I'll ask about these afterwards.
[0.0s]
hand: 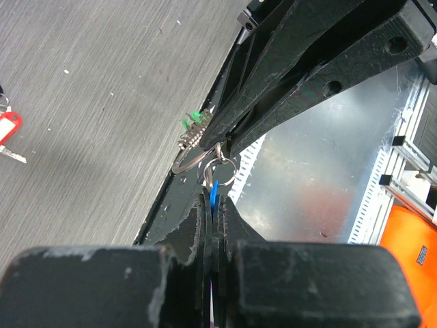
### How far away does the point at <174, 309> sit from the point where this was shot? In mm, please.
About 38 millimeters

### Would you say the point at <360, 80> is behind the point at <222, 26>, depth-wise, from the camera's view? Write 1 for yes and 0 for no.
0

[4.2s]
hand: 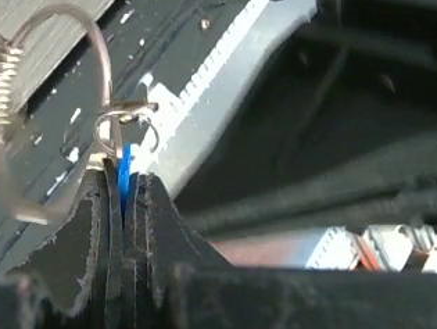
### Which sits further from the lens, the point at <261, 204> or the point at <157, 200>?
The point at <261, 204>

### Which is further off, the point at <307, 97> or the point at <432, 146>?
The point at <307, 97>

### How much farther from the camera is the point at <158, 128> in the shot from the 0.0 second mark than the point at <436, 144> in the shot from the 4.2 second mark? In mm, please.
254 millimeters

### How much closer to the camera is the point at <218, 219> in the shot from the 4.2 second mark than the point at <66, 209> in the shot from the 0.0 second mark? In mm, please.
196 millimeters

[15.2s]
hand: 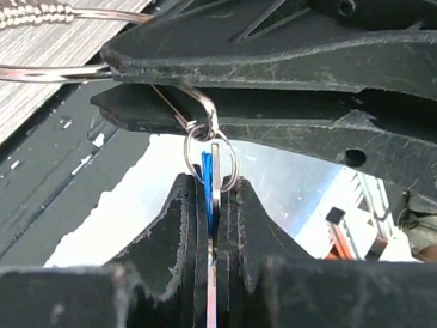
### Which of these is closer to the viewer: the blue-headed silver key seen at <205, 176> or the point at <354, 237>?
The blue-headed silver key seen at <205, 176>

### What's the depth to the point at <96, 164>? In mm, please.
About 443 millimeters

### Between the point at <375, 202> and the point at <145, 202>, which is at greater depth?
The point at <375, 202>

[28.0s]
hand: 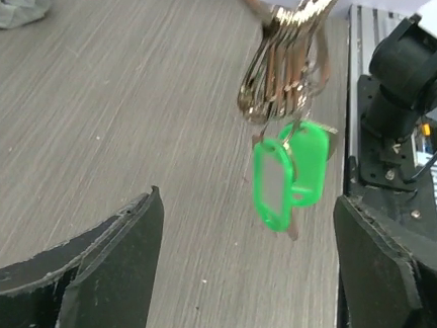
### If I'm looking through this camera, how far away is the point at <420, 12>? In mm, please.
About 389 millimeters

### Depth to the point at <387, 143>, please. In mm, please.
About 479 millimeters

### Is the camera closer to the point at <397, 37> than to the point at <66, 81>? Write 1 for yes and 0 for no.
1

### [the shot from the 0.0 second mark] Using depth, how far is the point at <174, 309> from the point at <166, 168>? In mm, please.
About 396 millimeters

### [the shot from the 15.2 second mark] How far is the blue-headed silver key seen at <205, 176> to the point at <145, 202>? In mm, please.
About 392 millimeters

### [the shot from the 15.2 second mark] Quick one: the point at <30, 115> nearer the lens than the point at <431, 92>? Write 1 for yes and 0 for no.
0

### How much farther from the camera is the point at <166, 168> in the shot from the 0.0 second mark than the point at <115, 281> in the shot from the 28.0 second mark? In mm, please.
328 millimeters

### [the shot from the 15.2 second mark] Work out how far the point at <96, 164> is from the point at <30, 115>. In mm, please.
About 81 millimeters

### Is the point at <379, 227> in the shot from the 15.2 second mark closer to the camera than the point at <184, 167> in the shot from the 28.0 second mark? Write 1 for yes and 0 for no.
0

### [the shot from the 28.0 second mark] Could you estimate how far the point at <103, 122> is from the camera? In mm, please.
About 488 millimeters

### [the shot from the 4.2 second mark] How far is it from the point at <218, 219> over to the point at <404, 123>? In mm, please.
About 64 millimeters

